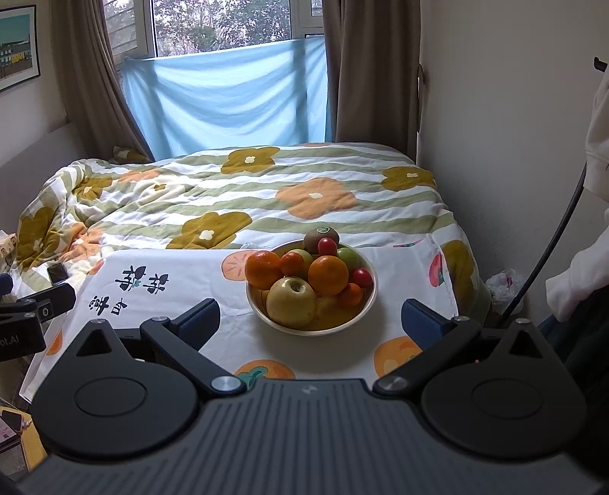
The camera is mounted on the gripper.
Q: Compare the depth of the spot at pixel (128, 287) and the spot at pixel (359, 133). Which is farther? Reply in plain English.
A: I'd go with the spot at pixel (359, 133).
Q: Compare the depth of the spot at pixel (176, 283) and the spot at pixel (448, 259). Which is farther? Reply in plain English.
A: I'd go with the spot at pixel (448, 259).
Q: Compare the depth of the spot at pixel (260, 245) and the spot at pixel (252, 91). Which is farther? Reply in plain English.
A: I'd go with the spot at pixel (252, 91).
